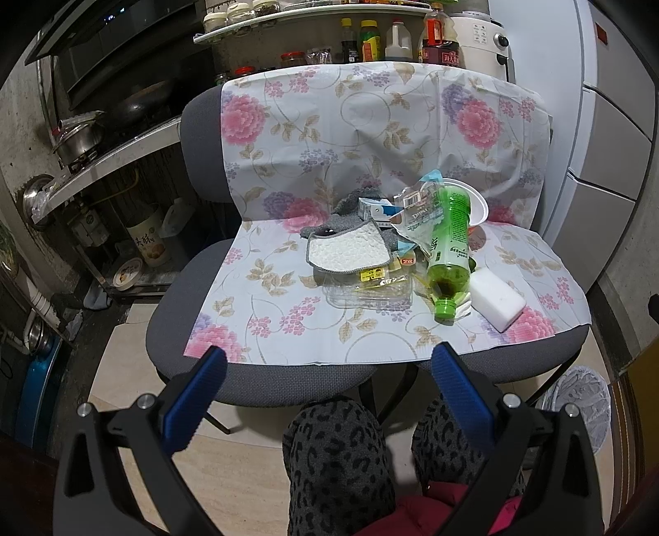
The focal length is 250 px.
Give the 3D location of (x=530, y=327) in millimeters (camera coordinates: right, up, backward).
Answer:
(321, -78, -303)

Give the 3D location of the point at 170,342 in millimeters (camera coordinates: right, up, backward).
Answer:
(-263, -107, -353)

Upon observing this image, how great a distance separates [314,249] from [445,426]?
0.357 meters

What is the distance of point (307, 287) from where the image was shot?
0.416 metres

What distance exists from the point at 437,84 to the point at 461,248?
0.352 meters

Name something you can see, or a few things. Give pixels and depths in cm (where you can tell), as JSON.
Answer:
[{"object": "green plastic bottle", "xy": [448, 247], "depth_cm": 32.5}, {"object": "flowered cloth", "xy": [287, 297], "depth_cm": 40.6}, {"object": "white foam block", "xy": [498, 299], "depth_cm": 31.4}, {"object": "grey-edged white cloth", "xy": [349, 251], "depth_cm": 41.7}, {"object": "white bag", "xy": [576, 400]}, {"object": "small blue-and-white box", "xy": [372, 208], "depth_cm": 42.8}]

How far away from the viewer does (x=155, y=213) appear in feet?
3.162

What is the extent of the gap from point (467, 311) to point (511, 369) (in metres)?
0.115

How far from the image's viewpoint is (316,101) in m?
0.396

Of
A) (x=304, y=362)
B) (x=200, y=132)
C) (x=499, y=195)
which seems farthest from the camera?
(x=499, y=195)

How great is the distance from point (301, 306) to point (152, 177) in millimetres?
1140

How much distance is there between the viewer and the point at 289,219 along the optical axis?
1.875 feet

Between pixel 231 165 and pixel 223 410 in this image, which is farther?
pixel 223 410

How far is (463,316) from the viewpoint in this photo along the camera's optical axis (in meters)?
0.338

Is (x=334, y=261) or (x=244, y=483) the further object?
(x=244, y=483)

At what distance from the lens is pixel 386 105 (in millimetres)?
392

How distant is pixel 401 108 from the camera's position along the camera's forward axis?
394 mm

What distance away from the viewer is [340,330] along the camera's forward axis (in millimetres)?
344
